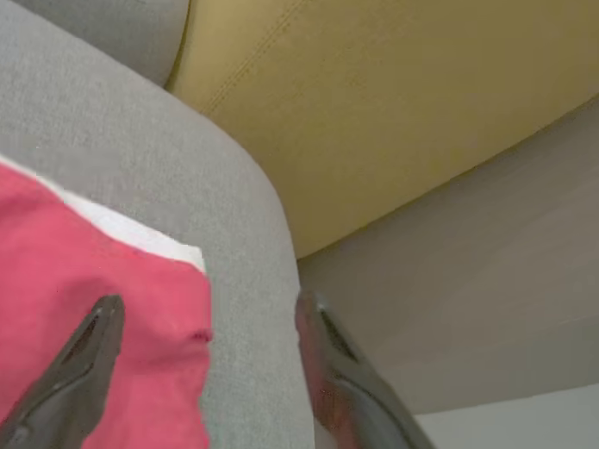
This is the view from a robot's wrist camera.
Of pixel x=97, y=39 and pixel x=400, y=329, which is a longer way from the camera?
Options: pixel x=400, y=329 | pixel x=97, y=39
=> pixel x=400, y=329
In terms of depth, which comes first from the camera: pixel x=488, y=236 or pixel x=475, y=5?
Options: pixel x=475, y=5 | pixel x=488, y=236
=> pixel x=475, y=5
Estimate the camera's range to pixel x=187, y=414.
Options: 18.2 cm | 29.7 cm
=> 18.2 cm
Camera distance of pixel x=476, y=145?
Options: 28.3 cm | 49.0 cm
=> 49.0 cm
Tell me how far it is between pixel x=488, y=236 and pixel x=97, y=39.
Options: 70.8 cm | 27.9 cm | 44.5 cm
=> 44.5 cm
